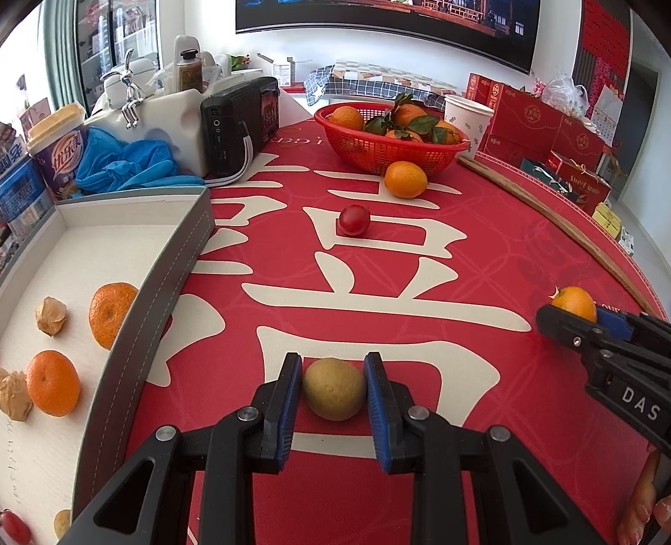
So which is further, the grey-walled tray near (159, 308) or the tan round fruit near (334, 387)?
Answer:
The grey-walled tray.
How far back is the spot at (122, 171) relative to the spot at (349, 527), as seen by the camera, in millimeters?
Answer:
105mm.
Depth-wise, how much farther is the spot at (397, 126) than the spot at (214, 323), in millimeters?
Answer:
100mm.
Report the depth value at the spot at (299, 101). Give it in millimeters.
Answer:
1333mm.
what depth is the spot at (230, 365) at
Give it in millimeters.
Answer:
122mm.
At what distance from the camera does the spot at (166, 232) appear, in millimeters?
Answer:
185mm.
